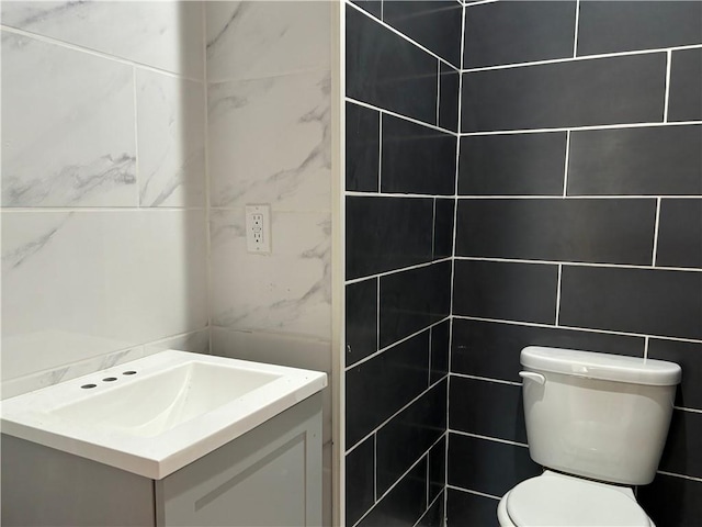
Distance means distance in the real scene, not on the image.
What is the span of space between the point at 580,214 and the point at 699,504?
936 mm

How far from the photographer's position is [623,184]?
5.45 feet

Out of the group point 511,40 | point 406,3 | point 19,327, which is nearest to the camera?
point 19,327

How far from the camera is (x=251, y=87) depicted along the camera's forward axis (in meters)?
1.31

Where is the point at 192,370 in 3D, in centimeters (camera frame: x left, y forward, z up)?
(35, 121, -24)

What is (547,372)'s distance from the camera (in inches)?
65.2

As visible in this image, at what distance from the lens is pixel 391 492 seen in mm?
1551

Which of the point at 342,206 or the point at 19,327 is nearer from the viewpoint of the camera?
the point at 19,327

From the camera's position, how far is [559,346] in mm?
1782

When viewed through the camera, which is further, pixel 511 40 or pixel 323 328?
pixel 511 40

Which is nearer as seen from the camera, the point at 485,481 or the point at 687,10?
the point at 687,10

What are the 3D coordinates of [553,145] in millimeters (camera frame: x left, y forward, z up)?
(-649, 1745, 378)

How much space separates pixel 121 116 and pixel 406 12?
31.6 inches

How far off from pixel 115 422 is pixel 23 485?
181mm

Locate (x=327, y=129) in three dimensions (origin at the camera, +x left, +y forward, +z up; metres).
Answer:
(0.05, 1.22, 0.30)

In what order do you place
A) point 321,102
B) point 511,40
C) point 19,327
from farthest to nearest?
point 511,40
point 321,102
point 19,327

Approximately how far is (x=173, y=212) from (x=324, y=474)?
0.72 metres

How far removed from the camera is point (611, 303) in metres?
1.70

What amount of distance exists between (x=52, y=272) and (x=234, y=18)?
0.73m

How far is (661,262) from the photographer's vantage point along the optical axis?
1.63m

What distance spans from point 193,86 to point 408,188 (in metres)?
0.63

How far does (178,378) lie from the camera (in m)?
1.18

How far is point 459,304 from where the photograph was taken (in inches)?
75.9
